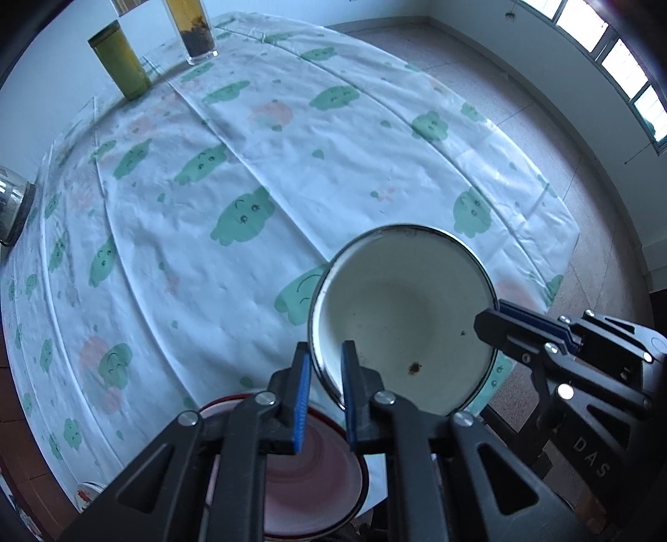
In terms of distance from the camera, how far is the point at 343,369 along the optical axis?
10.0cm

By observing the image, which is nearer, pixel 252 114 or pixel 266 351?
pixel 266 351

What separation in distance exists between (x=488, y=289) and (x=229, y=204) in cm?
22.2

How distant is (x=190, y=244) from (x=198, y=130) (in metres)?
0.158

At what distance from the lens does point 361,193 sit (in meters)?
0.224

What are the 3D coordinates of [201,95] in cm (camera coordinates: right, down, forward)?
(-17.9, -27.3, 25.8)

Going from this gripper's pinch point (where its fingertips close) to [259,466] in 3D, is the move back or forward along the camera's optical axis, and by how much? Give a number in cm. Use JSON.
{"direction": "back", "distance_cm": 7.8}

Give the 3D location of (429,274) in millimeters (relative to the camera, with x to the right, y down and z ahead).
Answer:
(62, -7, 145)

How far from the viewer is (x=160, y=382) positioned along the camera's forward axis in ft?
0.623

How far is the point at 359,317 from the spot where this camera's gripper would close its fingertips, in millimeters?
35

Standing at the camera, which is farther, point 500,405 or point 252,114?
point 500,405

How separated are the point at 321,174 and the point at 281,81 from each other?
0.587 ft

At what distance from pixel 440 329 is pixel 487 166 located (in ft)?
0.740

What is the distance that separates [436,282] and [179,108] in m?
0.389

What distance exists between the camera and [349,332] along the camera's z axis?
0.504 ft

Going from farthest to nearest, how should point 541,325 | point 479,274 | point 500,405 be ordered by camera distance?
point 500,405 > point 479,274 > point 541,325

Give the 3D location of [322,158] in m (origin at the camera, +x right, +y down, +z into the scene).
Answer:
(-0.003, -0.126, 0.232)

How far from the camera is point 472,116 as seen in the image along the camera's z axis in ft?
0.827

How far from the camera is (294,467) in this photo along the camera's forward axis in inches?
6.60

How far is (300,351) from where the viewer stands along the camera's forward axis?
0.359 ft

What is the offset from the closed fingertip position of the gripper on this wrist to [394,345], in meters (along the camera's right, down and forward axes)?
(0.044, 0.004, 0.025)

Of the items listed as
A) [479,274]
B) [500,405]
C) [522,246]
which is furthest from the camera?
[500,405]

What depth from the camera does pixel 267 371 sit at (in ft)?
0.638

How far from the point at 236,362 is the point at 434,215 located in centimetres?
22.1

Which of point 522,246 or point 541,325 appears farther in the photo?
point 522,246

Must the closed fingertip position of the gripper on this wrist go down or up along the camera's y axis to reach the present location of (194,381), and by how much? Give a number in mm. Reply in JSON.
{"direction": "down", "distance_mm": 50}

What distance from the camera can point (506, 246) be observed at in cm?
21.7
